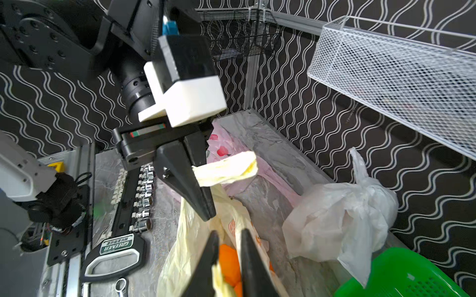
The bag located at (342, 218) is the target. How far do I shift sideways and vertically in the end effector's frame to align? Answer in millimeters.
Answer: Move 233 millimeters to the right and 196 millimeters down.
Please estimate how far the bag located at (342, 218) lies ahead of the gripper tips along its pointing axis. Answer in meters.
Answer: About 0.188 meters.
